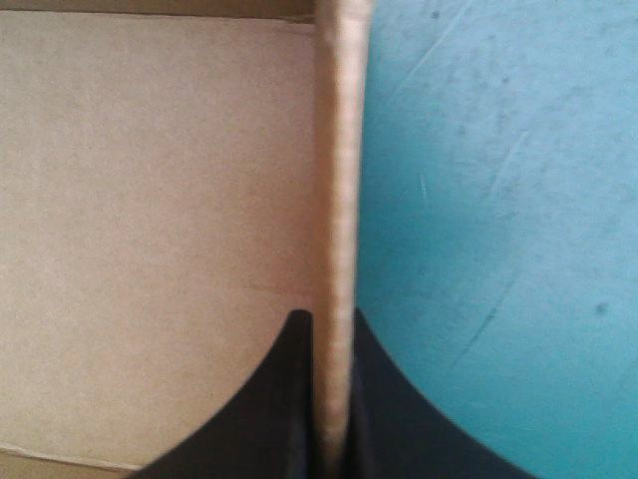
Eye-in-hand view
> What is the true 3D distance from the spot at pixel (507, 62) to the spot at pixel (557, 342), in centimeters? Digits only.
10.1
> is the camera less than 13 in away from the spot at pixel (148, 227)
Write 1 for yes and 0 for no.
1
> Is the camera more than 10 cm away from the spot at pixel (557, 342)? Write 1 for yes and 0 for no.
1
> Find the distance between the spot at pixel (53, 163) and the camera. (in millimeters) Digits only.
185
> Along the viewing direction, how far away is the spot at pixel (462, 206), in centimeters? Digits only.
17.5
